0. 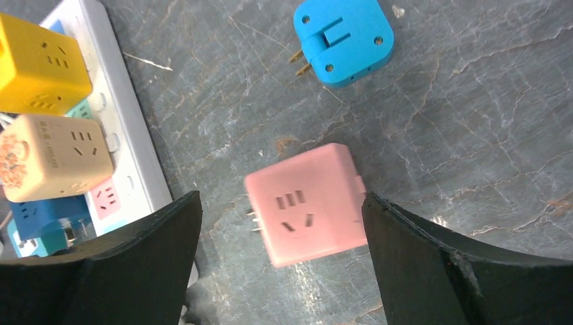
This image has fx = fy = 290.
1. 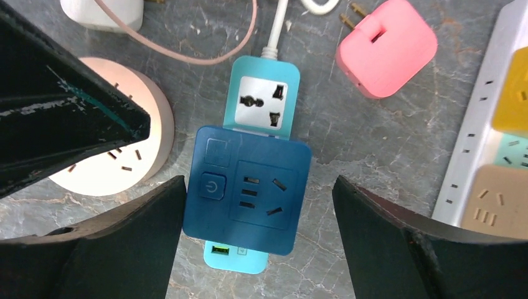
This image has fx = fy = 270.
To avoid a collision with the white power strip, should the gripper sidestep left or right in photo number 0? right
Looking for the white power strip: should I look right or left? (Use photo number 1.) right
